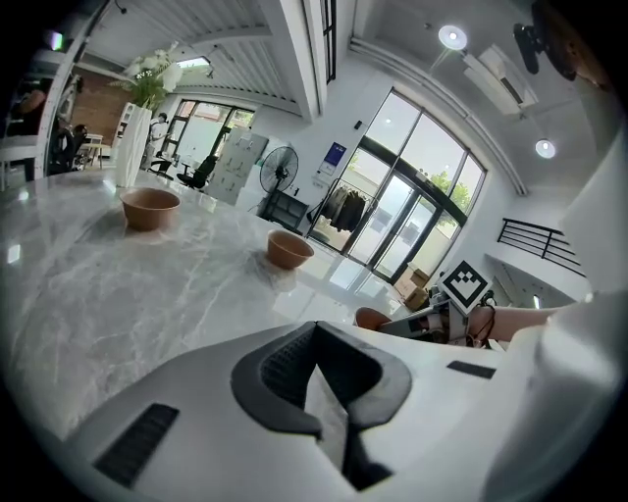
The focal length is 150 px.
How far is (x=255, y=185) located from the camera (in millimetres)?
2668

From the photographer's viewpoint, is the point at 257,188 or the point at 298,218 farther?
the point at 298,218

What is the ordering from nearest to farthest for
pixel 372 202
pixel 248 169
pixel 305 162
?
pixel 248 169, pixel 305 162, pixel 372 202

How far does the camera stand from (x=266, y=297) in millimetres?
224

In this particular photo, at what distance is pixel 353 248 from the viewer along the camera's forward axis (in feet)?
12.056

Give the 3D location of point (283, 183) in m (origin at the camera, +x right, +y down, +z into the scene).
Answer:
(-0.629, -1.353, 2.819)

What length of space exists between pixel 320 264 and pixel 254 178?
2881 millimetres

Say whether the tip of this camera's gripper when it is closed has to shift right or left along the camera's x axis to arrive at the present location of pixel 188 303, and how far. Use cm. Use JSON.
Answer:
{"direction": "left", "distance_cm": 15.8}

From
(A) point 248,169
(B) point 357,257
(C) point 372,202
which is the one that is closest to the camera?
(A) point 248,169

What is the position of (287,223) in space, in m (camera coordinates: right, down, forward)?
(-0.569, -0.599, 3.159)

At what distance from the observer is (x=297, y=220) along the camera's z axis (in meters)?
3.119

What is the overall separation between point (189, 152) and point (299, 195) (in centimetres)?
353.8

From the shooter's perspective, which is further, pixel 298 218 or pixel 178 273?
pixel 298 218

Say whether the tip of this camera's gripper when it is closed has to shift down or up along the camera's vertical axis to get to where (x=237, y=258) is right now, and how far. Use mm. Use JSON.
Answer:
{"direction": "up", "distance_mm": 38}

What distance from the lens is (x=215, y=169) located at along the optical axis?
2649 mm

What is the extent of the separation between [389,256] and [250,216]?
3.853 meters

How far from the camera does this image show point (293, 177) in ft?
9.102

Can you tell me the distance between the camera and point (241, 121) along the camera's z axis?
2.933 m

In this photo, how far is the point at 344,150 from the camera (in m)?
2.782

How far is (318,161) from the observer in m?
2.879

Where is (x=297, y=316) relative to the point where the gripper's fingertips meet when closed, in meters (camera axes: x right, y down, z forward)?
(-0.034, 0.051, 0.114)

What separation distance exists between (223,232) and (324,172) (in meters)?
3.114

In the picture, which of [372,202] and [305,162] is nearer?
[305,162]

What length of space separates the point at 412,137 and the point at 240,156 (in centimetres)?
398.3

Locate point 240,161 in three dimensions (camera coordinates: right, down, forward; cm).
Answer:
(-148.3, -181.3, 256.4)

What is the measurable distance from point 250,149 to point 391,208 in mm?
3392

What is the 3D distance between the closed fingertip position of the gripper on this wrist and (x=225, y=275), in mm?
185
